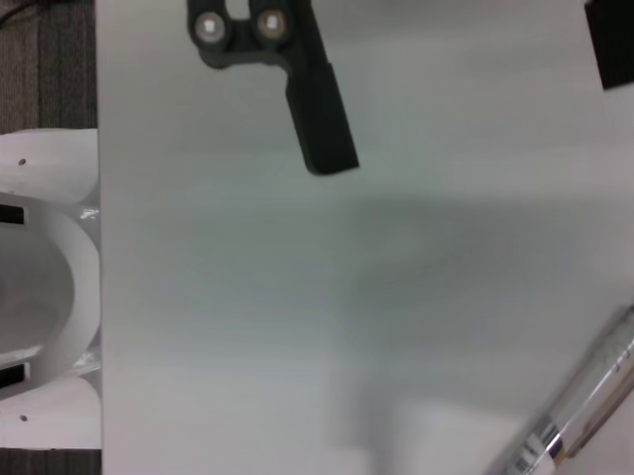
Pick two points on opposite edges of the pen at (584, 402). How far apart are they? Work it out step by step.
Real size ≈ 1.6 cm
Endpoints: (565, 388), (608, 419)
Size in the image = √((608 - 565)² + (419 - 388)²) = 53 px
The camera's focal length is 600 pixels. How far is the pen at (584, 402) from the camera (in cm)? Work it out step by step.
Depth = focal length × real size / size in the image = 600 × 1.6 / 53 = 18.1 cm
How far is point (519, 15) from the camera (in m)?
0.196
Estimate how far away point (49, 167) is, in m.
0.755
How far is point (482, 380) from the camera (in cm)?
19.3
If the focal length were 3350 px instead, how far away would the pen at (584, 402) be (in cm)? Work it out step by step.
Depth = focal length × real size / size in the image = 3350 × 1.6 / 53 = 101.1 cm
